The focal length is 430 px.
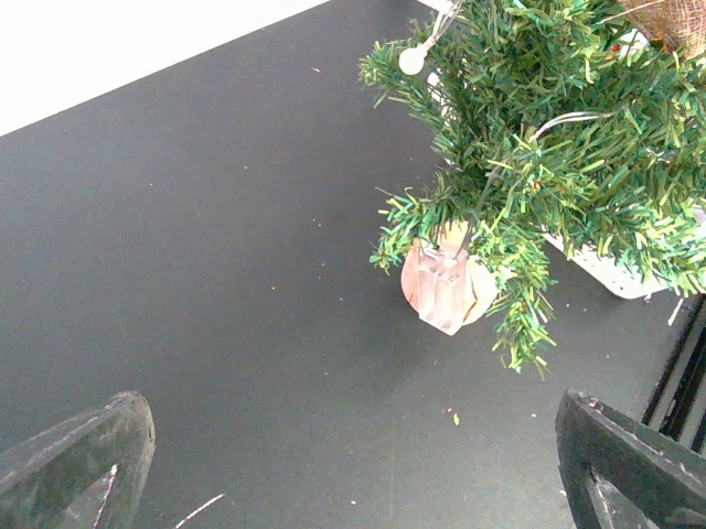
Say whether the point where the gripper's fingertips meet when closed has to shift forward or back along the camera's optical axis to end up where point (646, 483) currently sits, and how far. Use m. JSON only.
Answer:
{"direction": "back", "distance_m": 0.029}

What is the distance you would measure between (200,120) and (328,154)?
172mm

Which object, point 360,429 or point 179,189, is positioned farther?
point 179,189

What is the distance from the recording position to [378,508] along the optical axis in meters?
0.328

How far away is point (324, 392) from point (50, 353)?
0.239 meters

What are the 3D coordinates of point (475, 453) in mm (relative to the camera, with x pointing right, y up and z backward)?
(101, -154, -357)

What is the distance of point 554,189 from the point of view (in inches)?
7.55

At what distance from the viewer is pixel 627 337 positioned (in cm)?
43.4

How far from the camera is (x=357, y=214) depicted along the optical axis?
49.0 centimetres

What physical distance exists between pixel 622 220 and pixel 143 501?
1.190ft

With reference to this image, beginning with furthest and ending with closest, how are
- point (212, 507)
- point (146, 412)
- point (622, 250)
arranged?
point (212, 507)
point (622, 250)
point (146, 412)

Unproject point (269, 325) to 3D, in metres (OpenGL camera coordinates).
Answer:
(-0.079, -0.054, -0.403)

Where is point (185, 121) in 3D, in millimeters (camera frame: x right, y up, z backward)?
(-215, 185, -549)

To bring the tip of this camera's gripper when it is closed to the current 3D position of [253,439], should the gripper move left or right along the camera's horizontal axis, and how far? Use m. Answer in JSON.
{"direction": "left", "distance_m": 0.082}

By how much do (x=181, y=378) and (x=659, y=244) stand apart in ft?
1.169

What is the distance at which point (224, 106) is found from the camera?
0.573m

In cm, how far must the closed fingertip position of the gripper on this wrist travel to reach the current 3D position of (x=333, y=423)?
28.2

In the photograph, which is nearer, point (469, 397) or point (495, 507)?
point (495, 507)

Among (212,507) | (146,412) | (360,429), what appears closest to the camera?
(146,412)

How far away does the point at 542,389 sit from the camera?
394 mm

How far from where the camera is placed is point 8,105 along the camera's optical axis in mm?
493

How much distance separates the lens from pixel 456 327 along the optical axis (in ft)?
1.341

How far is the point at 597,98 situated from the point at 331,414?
29.3cm

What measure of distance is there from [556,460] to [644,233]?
9.05 inches

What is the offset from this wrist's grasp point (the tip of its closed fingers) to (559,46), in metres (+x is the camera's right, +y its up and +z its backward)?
(0.082, 0.122, -0.077)

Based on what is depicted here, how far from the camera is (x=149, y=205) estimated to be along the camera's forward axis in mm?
468

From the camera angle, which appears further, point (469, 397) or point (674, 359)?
point (674, 359)
